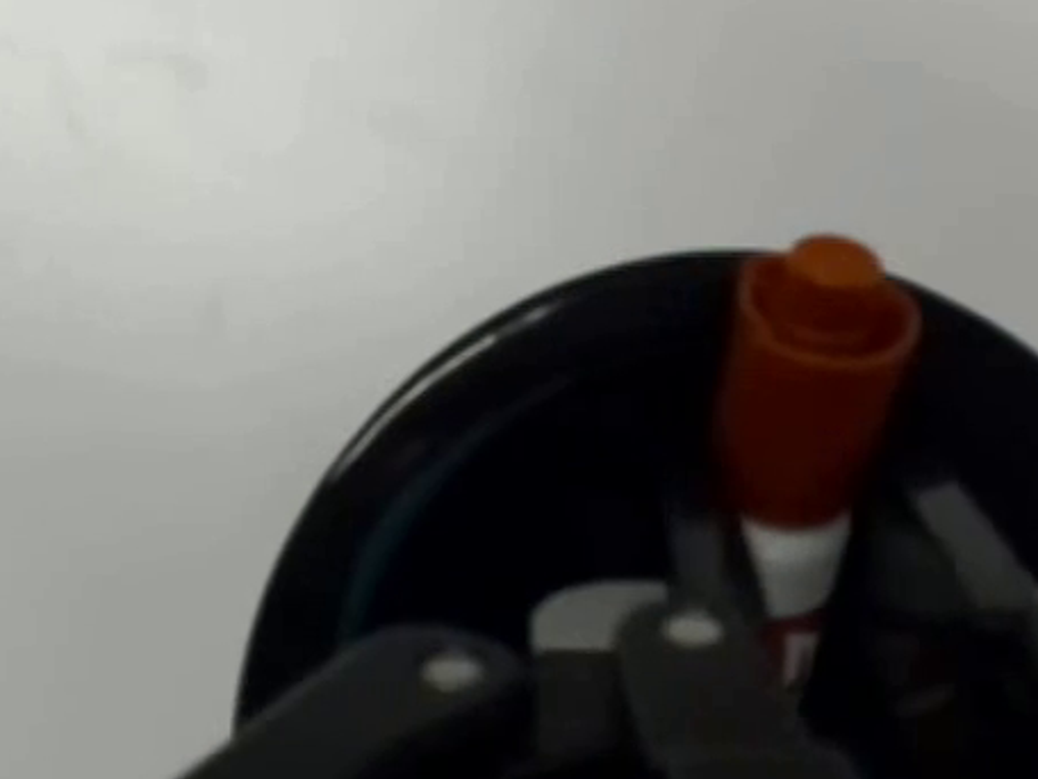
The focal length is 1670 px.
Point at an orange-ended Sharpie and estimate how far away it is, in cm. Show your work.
Location: (811, 427)
Opposite edges: (712, 422), (865, 475)
Apparent size = √((865 - 712)² + (475 - 422)²) = 162 px
Real size ≈ 1.5 cm
Depth = focal length × real size / apparent size = 1670 × 1.5 / 162 = 15.5 cm
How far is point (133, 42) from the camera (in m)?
0.263
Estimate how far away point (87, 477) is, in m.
0.252
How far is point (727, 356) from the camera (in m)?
0.162
